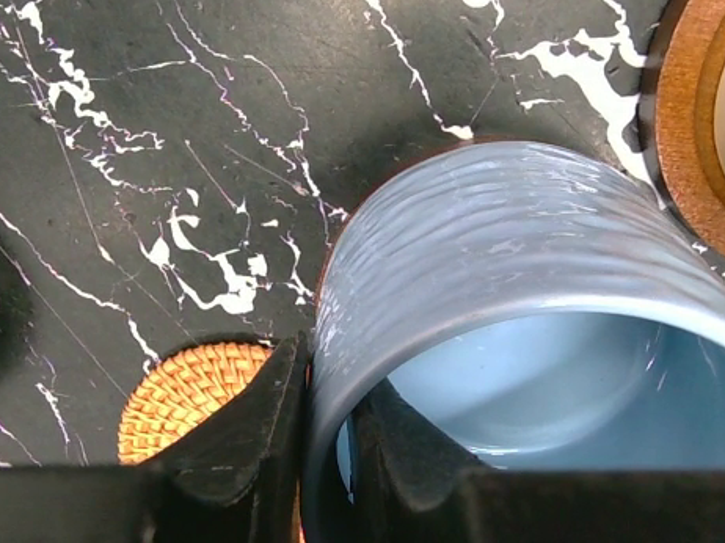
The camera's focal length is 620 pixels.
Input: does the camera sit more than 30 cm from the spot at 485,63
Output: Nope.
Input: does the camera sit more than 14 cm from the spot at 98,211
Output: Yep.
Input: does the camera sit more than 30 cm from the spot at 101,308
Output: Nope.
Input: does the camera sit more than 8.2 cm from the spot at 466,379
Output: Yep.
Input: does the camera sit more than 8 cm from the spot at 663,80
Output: Yep.
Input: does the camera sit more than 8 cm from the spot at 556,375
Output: Yep.
